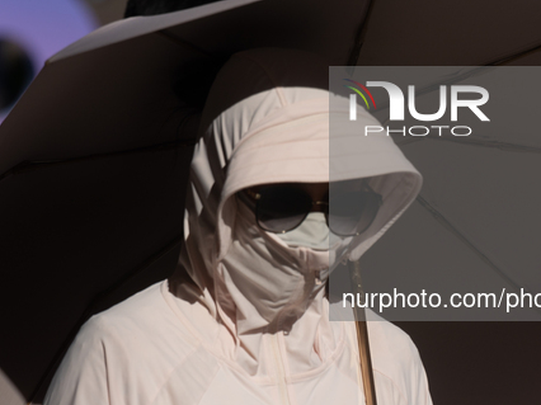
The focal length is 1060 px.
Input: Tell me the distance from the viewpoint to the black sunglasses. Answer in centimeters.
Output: roughly 105.7 cm
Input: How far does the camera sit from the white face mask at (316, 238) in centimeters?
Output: roughly 107.5 cm
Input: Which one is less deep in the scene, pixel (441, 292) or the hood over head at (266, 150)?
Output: the hood over head at (266, 150)
